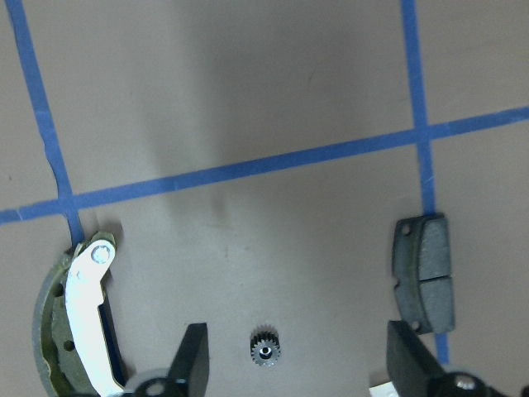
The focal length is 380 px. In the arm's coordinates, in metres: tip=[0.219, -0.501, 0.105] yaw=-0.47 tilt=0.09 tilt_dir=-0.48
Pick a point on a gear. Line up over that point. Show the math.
Gear: at (265, 347)
Going straight down, the gripper lands at: (271, 264)
Error right in the image ≈ -0.006 m
Error up in the image ≈ -0.061 m
Image right, in the arm's axes = (cos(yaw), sin(yaw)) = (cos(-0.47), sin(-0.47)) = (0.892, -0.453)
Image up, in the arm's axes = (-sin(yaw), cos(yaw)) = (0.453, 0.892)
Move = error right × image right + error up × image up = -0.006 × (0.892, -0.453) + (-0.061) × (0.453, 0.892) = (-0.033, -0.052) m
Target = tip + move = (0.219, -0.501) + (-0.033, -0.052) = (0.186, -0.553) m
Length of the move = √((-0.033)² + (-0.052)²) = 0.062 m
Lined up to begin with (within 0.02 m)? 0.062 ≥ 0.02, so no
